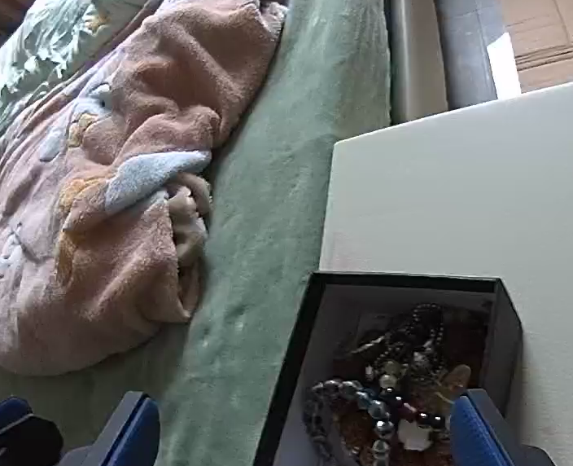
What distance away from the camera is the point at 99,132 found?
511 mm

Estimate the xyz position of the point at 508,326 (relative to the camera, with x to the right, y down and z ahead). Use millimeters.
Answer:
(102, 42, 213)

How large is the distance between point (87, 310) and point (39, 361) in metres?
0.12

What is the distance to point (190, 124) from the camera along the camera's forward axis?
1.576 feet

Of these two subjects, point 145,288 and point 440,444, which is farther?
point 145,288

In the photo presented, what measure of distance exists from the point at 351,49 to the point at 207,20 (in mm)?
159

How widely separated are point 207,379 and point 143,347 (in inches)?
3.67

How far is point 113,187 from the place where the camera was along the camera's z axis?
1.366ft

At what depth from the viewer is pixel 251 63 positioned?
501 millimetres

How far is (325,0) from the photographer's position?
541mm

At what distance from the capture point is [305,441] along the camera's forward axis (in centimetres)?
25.1

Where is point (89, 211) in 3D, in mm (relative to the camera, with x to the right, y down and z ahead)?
(-167, -20, 405)

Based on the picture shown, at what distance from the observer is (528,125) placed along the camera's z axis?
0.30m

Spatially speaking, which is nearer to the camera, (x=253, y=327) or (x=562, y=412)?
(x=562, y=412)

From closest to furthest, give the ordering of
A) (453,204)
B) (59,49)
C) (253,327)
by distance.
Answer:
(453,204), (253,327), (59,49)

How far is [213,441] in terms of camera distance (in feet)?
1.06

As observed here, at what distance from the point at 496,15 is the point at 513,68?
0.19 metres

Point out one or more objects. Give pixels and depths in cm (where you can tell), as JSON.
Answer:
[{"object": "black box", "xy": [295, 361], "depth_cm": 25.3}, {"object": "grey beaded bracelet", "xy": [342, 433]}]
